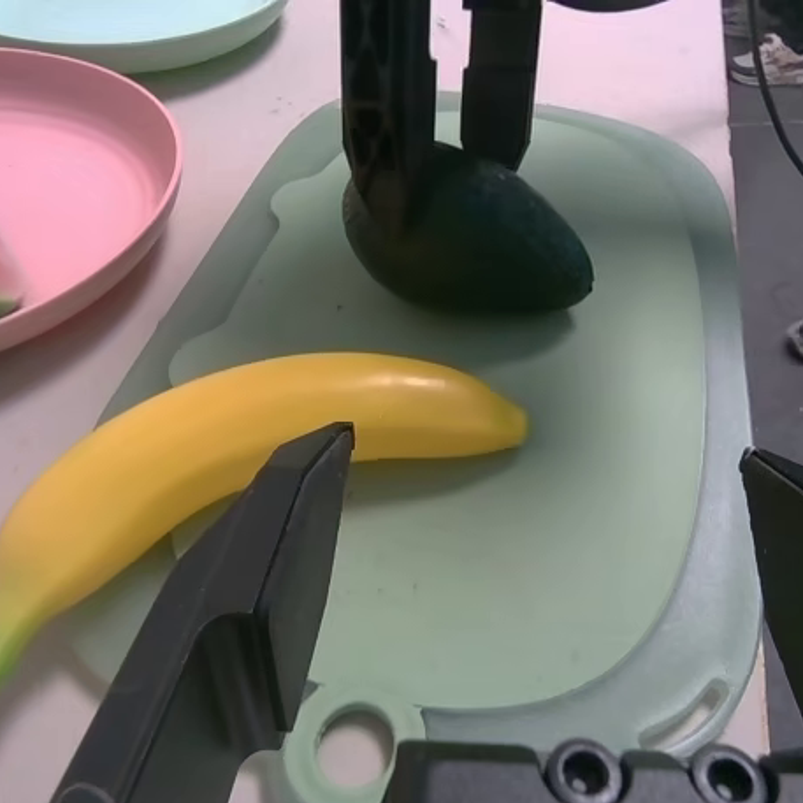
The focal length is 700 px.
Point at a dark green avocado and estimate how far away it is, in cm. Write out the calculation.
Position in the image: (484, 246)
Edge pixels: (468, 155), (468, 311)
Size in pixels = 311 - 155 = 156 px
Real size: about 5.6 cm
Distance = focal length * real size / size in pixels = 700 * 5.6 / 156 = 25.1 cm
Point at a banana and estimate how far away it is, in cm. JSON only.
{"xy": [192, 447], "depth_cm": 19.3}
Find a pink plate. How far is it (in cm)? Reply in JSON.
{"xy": [55, 144], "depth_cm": 31.1}
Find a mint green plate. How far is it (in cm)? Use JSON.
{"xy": [538, 596], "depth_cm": 20.5}
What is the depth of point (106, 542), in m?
0.180
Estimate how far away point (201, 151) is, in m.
0.329
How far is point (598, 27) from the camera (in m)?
0.445
